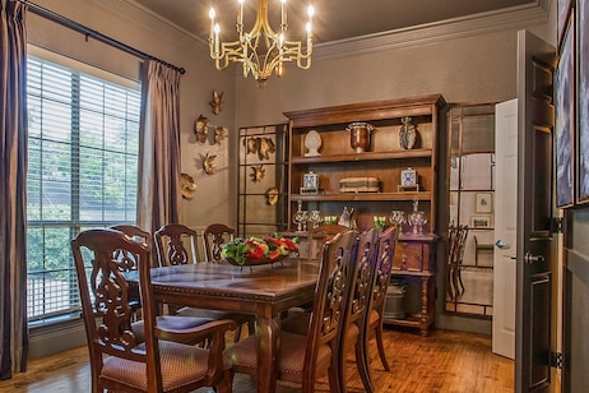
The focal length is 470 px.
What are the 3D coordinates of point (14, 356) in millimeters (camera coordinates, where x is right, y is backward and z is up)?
(-1879, -3047, -1074)

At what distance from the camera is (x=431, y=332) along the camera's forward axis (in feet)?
15.1

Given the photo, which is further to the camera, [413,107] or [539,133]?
[413,107]

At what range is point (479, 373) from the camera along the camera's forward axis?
3490mm

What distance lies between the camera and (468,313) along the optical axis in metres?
4.64

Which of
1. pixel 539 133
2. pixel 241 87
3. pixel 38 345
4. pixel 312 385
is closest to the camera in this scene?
pixel 312 385

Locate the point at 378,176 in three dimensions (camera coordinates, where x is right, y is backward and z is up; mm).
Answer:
(884, -5137, 218)

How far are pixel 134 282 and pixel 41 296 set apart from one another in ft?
5.21

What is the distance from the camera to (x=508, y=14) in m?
4.52

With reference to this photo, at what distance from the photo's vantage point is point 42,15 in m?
3.36

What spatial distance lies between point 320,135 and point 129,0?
2.48 m

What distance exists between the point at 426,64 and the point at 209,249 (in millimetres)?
2981

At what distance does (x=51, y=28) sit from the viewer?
345cm

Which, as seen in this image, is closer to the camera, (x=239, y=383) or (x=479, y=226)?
(x=239, y=383)

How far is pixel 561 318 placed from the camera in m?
2.88

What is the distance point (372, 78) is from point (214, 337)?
3863 millimetres

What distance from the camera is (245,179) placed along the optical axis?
5762 mm

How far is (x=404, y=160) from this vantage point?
196 inches

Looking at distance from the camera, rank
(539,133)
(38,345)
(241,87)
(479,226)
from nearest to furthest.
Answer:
1. (539,133)
2. (38,345)
3. (479,226)
4. (241,87)

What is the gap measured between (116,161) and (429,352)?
3.12m

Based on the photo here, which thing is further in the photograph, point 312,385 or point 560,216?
point 560,216

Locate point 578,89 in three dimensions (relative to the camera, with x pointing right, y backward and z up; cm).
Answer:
(100, -175, 38)

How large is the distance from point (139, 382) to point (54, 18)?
290 centimetres
